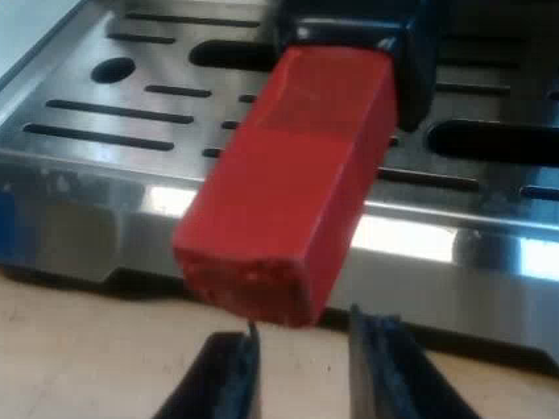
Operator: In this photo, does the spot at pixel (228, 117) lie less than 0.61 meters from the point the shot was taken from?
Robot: yes
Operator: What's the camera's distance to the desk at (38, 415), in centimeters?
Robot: The depth is 28.7 centimeters.
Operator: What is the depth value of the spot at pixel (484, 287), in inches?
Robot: 9.3 inches from the camera.
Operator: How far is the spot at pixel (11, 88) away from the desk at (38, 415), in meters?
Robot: approx 0.141 meters
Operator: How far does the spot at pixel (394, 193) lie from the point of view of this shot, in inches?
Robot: It's 10.0 inches away.
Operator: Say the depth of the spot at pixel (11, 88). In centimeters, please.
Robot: Looks like 34.8 centimeters.
